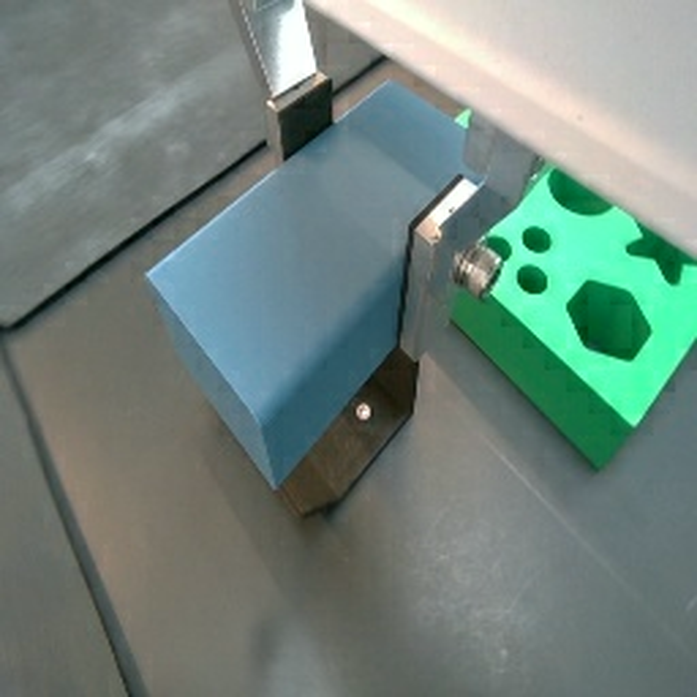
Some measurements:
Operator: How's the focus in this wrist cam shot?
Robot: Slightly soft, but shapes are clear
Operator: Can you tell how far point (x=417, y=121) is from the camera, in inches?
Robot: Maybe 6.0 inches.
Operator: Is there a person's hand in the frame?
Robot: No
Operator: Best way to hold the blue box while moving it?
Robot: Grip it squarely by opposite sides
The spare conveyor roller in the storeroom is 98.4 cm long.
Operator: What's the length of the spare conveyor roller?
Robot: 98.4 cm
